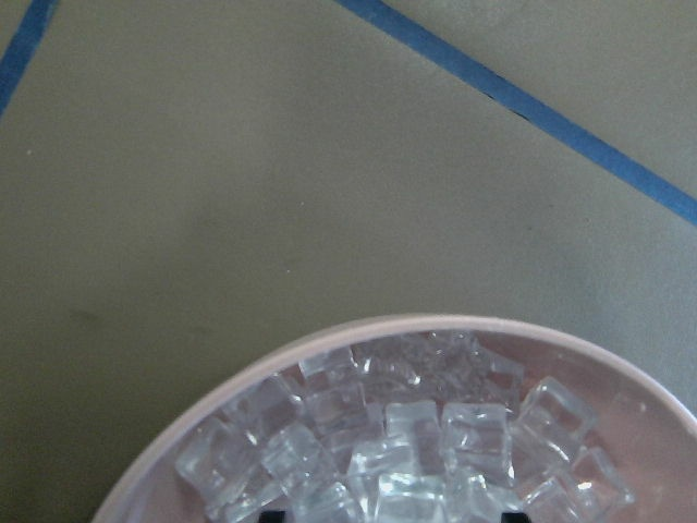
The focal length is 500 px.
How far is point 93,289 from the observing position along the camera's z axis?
0.213 meters

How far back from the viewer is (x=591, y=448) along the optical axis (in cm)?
18.3

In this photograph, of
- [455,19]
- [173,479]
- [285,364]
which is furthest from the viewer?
[455,19]

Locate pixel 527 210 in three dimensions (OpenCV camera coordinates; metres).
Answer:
(0.080, -0.022, 0.228)

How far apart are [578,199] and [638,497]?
123 mm

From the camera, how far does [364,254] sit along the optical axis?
222mm

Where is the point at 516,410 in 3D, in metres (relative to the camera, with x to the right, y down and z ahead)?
(0.061, 0.055, 0.185)

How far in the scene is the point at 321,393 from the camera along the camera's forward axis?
177 millimetres

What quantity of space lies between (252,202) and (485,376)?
0.117 metres

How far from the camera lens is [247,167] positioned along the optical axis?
8.41 inches

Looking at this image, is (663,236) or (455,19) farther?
(663,236)

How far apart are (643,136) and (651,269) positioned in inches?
2.44

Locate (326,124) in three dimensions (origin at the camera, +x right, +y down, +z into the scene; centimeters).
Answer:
(-1.0, -5.8, 21.5)

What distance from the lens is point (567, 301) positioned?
23.4 cm

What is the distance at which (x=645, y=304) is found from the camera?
23.8 cm

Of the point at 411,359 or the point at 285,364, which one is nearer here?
the point at 285,364

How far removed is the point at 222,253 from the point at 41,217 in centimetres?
7.5

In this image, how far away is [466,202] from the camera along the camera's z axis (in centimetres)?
22.4

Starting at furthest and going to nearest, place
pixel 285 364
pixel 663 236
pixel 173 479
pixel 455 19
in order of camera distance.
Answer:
pixel 663 236
pixel 455 19
pixel 173 479
pixel 285 364

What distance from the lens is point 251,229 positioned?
216 millimetres

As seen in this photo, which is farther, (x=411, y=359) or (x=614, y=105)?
(x=614, y=105)

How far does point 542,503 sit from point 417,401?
5.9cm
